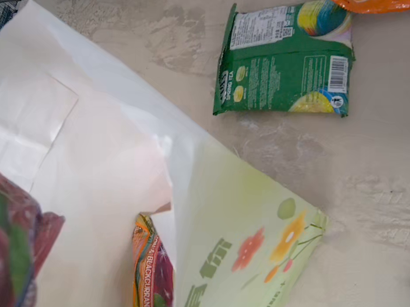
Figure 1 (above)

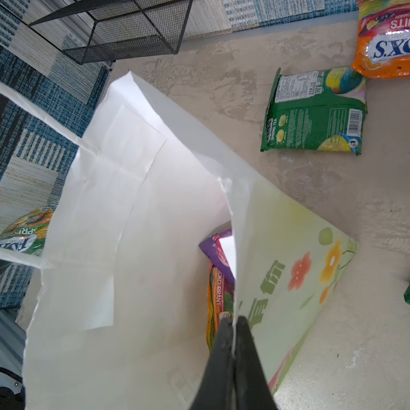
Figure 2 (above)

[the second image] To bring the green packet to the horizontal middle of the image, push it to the left.
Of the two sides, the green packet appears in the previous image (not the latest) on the right.
